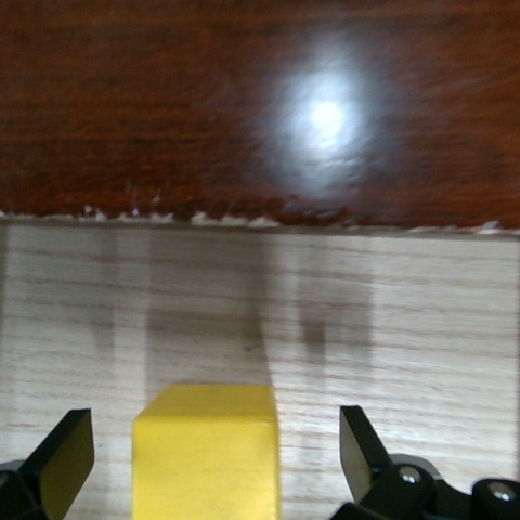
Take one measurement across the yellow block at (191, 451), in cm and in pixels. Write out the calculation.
Physical size ≈ 4.8 cm
Edges: (132, 451), (278, 451)
Size in pixels = 278 - 132 = 146 px
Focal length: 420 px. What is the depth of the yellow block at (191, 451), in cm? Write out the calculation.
Depth = focal length * physical size / size in pixels = 420 * 4.8 / 146 = 13.8 cm
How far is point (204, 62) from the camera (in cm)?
10.6
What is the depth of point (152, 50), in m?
0.107
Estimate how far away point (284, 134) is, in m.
0.104
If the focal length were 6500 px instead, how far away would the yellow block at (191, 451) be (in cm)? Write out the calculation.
Depth = focal length * physical size / size in pixels = 6500 * 4.8 / 146 = 213.7 cm
